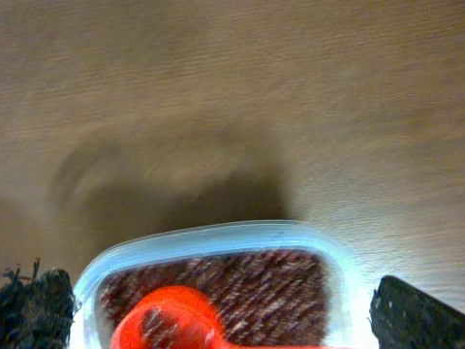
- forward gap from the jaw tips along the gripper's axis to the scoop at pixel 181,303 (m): 0.054
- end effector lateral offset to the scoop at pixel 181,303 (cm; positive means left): 2.5
